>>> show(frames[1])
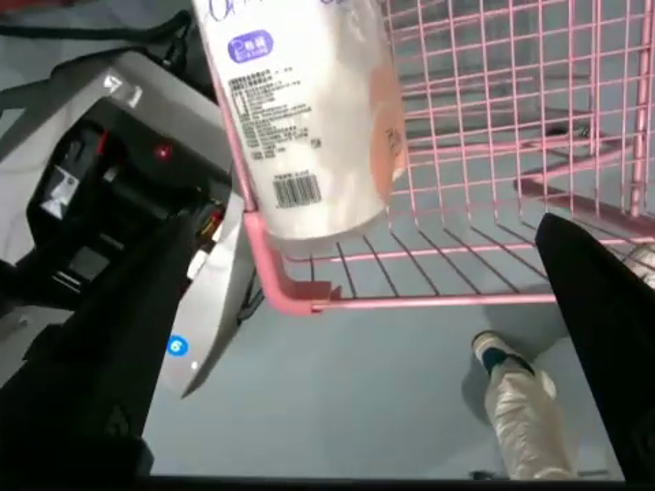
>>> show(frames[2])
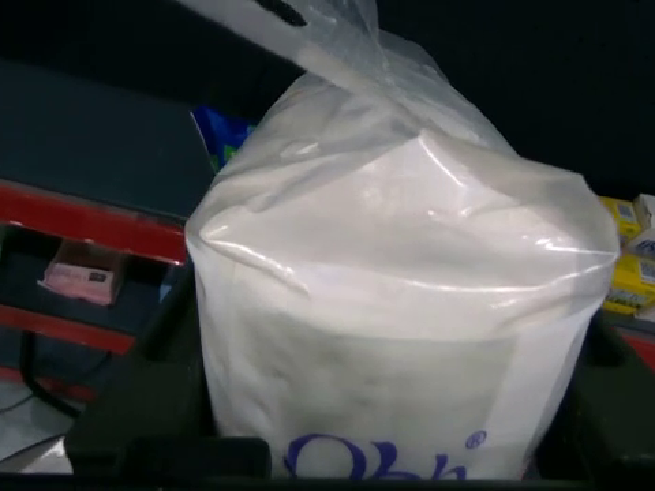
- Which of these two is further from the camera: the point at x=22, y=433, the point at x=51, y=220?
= point at x=22, y=433
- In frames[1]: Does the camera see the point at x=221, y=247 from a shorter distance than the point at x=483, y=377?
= Yep.
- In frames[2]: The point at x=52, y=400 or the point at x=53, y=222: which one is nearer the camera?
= point at x=53, y=222
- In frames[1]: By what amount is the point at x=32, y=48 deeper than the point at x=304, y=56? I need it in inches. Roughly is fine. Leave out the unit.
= 29
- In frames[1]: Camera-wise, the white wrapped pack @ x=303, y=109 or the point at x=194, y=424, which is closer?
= white wrapped pack @ x=303, y=109
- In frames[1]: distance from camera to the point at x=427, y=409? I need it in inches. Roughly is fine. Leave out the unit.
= 48
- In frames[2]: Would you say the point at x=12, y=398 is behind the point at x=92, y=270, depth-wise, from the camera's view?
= Yep.
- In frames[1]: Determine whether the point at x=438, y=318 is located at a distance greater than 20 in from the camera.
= Yep.
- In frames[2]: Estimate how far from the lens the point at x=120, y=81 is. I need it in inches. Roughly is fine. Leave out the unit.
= 19
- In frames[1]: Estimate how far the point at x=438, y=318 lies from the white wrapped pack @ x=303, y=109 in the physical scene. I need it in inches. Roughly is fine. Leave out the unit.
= 37
